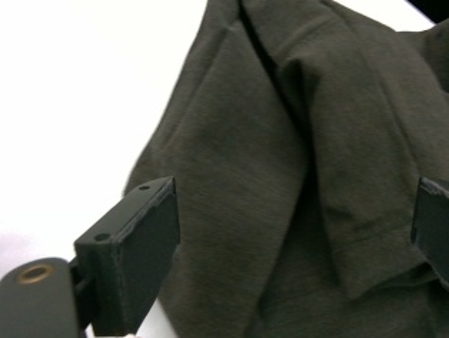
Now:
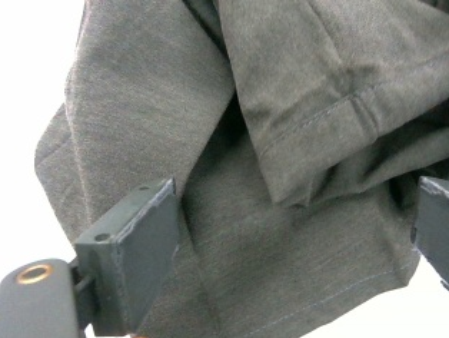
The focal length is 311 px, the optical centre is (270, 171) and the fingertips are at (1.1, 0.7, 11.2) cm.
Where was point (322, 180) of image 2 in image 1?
[385, 279]
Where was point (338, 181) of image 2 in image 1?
[398, 280]
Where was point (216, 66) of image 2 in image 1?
[295, 146]
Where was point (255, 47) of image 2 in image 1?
[344, 155]
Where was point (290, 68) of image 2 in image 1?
[375, 179]
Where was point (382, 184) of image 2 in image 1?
[430, 281]
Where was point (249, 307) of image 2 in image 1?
out of view
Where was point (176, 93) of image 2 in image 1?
[262, 172]
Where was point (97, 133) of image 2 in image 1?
[201, 212]
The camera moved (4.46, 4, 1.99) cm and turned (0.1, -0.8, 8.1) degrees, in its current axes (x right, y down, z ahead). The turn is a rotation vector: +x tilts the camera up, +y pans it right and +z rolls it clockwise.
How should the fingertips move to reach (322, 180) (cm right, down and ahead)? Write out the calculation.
Same point in image 1: (385, 279)
Lens distortion: small
Without the rotation = (385, 279) rotated by (-0.1, 0.8, -8.1) degrees = (404, 263)
Parallax in y = 263 - 180 = 83 px
Pixels from centre = 263 - 171 = 92 px
Depth = (focal length * move down - pixels from centre * move ahead) / parallax = (311 * 4 - 92 * 1.99) / 83 = (1244 - 183.08) / 83 = 1060.92 / 83 = 12.8 cm
Right of the camera = (x - centre x) * depth / focal length = (322 - 270) * 12.8 / 311 = 2.1 cm
Down from the camera = (y - centre y) * depth / focal length = (180 - 171) * 12.8 / 311 = 0.4 cm
From the fingertips = (right, down, depth) - fingertips = (2.1, 0.4, 12.8) - (1.1, 0.7, 11.2) = (1.0, -0.3, 1.6) cm
Between the fingers? no
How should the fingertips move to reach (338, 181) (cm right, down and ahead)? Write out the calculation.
Same point in image 1: (398, 280)
Lens distortion: small
Without the rotation = (398, 280) rotated by (-0.1, 0.8, -8.1) degrees = (417, 262)
Parallax in y = 262 - 181 = 81 px
Pixels from centre = 262 - 171 = 91 px
Depth = (focal length * move down - pixels from centre * move ahead) / parallax = (311 * 4 - 91 * 1.99) / 81 = (1244 - 181.09) / 81 = 1062.91 / 81 = 13.1 cm
Right of the camera = (x - centre x) * depth / focal length = (338 - 270) * 13.1 / 311 = 2.9 cm
Down from the camera = (y - centre y) * depth / focal length = (181 - 171) * 13.1 / 311 = 0.4 cm
From the fingertips = (right, down, depth) - fingertips = (2.9, 0.4, 13.1) - (1.1, 0.7, 11.2) = (1.8, -0.3, 1.9) cm
Between the fingers? no
